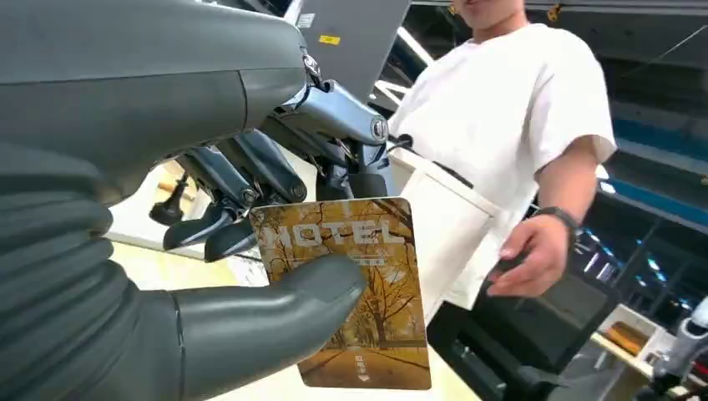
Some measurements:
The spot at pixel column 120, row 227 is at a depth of 41.2 centimeters.
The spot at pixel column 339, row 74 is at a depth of 61.5 centimeters.
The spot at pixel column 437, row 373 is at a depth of 52.7 centimeters.
